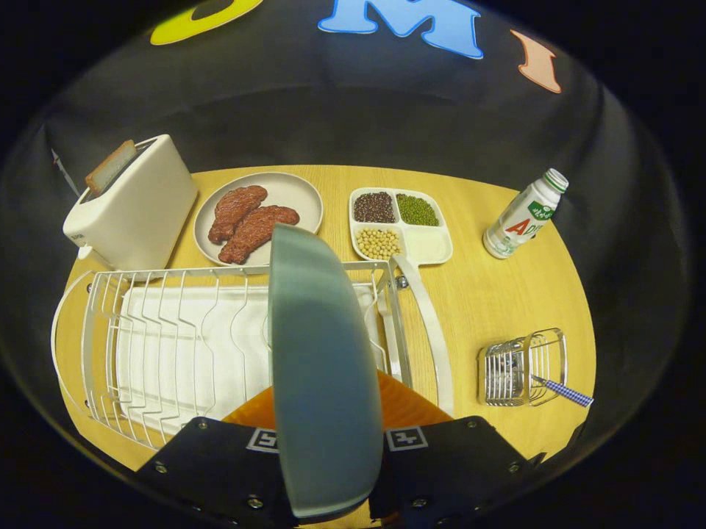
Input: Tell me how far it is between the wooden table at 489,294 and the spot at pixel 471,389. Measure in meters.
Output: about 0.167 m
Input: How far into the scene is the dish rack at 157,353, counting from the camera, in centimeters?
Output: about 20.8 cm
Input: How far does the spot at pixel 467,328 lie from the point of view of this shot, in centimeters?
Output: about 29.5 cm
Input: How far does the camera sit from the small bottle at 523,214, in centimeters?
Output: about 27.8 cm
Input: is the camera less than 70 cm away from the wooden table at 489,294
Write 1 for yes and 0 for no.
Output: 1
